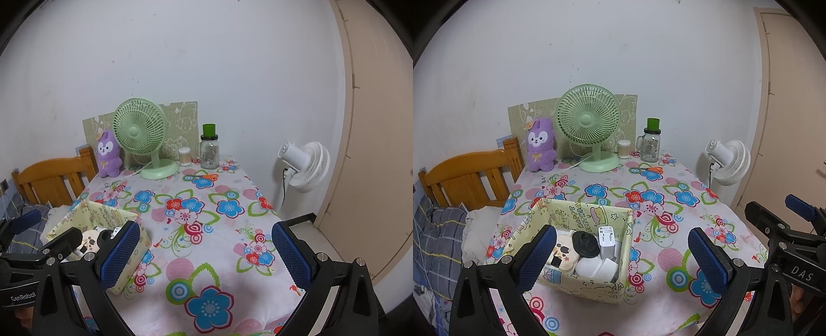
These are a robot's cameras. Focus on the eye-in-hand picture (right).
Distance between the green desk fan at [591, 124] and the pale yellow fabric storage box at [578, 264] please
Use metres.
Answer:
0.390 m
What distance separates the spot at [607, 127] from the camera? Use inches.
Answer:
19.3 in
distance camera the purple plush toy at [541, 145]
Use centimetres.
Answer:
56.5 cm
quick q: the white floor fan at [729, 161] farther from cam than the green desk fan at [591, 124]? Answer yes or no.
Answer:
Yes
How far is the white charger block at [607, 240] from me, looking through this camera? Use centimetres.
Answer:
26.8 cm
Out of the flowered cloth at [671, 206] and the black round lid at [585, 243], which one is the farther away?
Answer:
The flowered cloth
